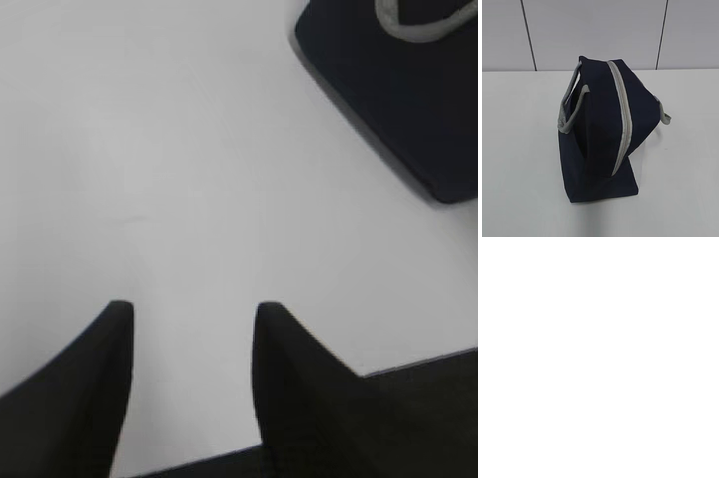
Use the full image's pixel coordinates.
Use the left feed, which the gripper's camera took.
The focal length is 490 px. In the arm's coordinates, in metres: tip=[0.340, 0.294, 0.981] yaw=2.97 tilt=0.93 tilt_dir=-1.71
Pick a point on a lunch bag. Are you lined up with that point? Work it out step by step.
Lunch bag: at (427, 90)
Spot straight below the gripper: (206, 470)
Error right in the picture: about 0.180 m
Error up in the picture: about 0.269 m
Picture right, in the arm's axes = (cos(yaw), sin(yaw)) = (cos(2.97), sin(2.97)) = (-0.985, 0.171)
Picture up, in the arm's axes = (-sin(yaw), cos(yaw)) = (-0.171, -0.985)
Move = error right * picture right + error up * picture up = 0.180 * (-0.985, 0.171) + 0.269 * (-0.171, -0.985) = (-0.223, -0.234) m
Target = tip + move = (0.340, 0.294) + (-0.223, -0.234) = (0.117, 0.060) m
Distance to move = sqrt((-0.223)^2 + (-0.234)^2) = 0.323 m
Lined up (within 0.02 m)? 0.323 >= 0.02, so no
